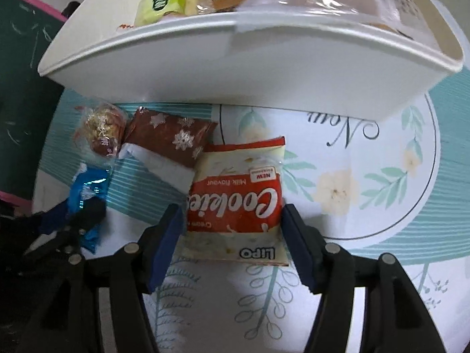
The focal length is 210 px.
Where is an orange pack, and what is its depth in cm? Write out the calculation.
Position in the image: (234, 201)
Edges: (187, 202), (282, 200)
Apparent size = sqrt((282 - 187)^2 + (202 - 200)^2) = 95 px
Real size ≈ 6.2 cm
Distance = focal length * real size / apparent size = 210 * 6.2 / 95 = 13.7 cm
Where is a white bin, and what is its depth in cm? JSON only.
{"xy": [297, 63], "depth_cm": 8.5}
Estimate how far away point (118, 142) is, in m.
0.144
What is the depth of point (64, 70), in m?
0.107
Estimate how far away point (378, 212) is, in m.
0.108
